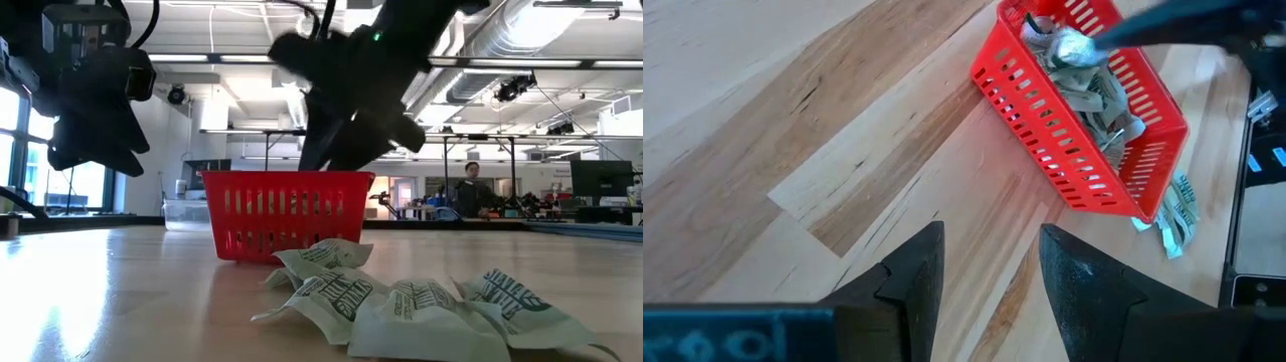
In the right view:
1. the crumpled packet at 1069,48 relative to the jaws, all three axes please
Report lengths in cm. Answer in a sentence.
Your fingertips get to the crumpled packet at 1069,48 if you move the hand 5.4 centimeters to the right, 6.6 centimeters up and 12.4 centimeters forward.
